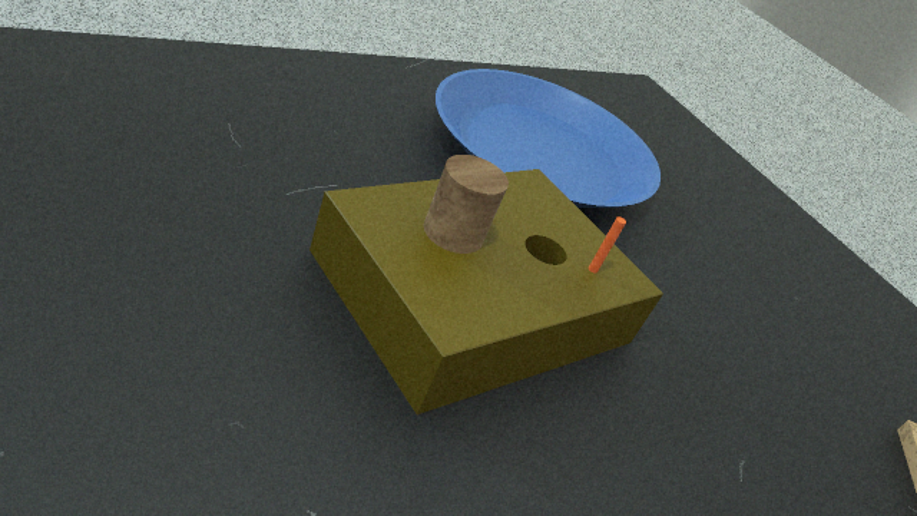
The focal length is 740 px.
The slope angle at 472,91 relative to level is 40°.
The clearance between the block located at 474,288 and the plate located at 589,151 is 4 millimeters.
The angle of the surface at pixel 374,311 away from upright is 0°.
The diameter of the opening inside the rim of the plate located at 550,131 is 140 millimeters.
